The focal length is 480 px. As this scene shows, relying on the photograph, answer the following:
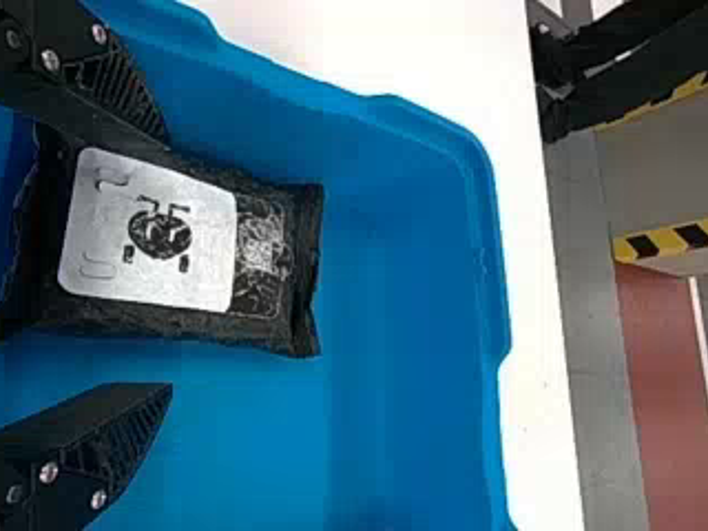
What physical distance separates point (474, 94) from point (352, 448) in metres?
0.30

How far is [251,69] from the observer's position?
188 mm

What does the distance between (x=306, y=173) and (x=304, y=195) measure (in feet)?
0.04

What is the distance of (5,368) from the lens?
174 millimetres

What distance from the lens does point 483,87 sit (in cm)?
41.0

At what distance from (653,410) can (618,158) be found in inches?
43.96

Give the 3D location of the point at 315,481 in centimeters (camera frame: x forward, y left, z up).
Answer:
(24.7, 2.0, -11.1)

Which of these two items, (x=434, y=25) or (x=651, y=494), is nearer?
(x=434, y=25)

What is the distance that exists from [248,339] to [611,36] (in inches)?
85.28

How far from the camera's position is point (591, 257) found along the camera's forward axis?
2.02 m

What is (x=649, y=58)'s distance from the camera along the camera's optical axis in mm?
1565

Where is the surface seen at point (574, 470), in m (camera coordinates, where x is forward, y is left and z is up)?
(0.386, -0.175, -0.163)

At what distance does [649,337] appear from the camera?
2224mm

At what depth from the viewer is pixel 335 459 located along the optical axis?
0.26 metres

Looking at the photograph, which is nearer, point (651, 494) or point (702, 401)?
point (651, 494)

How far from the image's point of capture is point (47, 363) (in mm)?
183

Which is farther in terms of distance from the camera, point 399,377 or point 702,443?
point 702,443

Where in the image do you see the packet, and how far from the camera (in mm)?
(153, 237), 189 mm
